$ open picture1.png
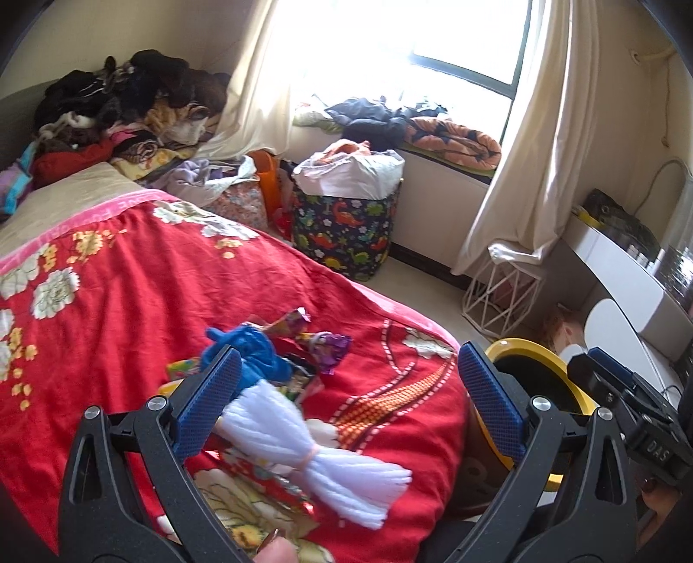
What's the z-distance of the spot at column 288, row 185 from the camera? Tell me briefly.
1582 millimeters.
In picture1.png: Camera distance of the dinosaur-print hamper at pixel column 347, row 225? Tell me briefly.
1164 millimeters from the camera.
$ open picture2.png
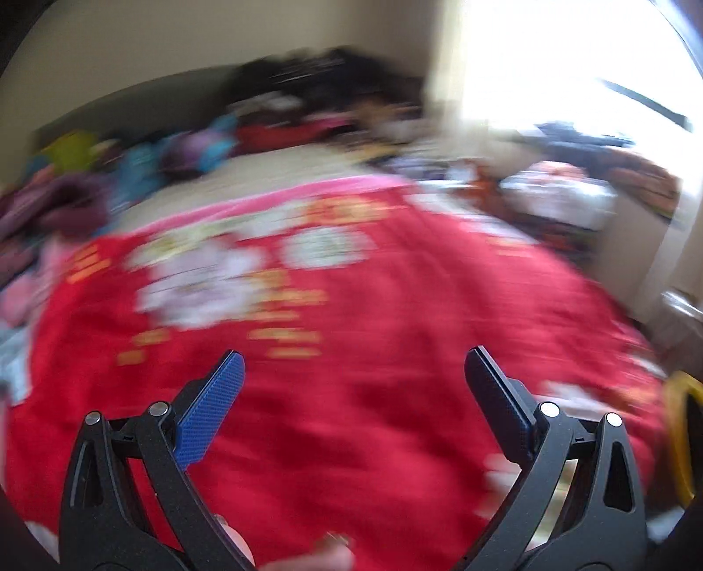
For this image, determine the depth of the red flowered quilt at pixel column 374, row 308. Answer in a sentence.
The camera is 284 millimeters from the red flowered quilt at pixel column 374, row 308.
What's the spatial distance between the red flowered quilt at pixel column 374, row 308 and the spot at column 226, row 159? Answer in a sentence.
It's about 1171 millimeters.
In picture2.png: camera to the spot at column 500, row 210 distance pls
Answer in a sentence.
That's 1460 millimeters.
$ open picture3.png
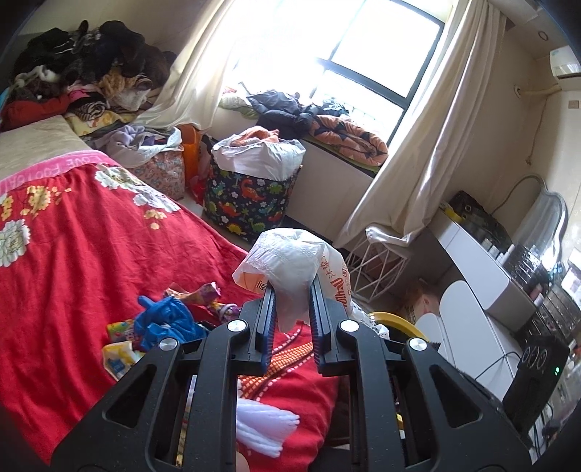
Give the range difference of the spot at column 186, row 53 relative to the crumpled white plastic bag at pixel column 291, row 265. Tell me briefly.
by 1035 millimeters
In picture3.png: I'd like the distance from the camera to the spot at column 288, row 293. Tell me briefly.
Depth: 111 millimeters.
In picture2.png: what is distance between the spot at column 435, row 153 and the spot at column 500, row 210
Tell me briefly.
531 millimeters
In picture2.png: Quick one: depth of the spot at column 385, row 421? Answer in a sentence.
The camera is 186 millimeters from the spot at column 385, row 421.
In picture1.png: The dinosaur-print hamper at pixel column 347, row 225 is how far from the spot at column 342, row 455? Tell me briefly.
Around 1057 millimeters.
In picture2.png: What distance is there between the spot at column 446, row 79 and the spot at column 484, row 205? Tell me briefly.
884 millimeters
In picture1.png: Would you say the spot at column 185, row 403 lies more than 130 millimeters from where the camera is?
nope
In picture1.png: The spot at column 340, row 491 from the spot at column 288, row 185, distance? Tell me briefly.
Close to 1648 millimeters.
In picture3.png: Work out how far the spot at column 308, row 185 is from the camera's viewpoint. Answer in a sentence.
The depth is 1497 millimeters.
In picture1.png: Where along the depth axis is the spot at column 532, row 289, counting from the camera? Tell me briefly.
Around 1075 millimeters.
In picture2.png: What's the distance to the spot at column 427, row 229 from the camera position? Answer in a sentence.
Its depth is about 452 millimeters.
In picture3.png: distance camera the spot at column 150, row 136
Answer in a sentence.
The camera is 998 millimeters from the spot at column 150, row 136.
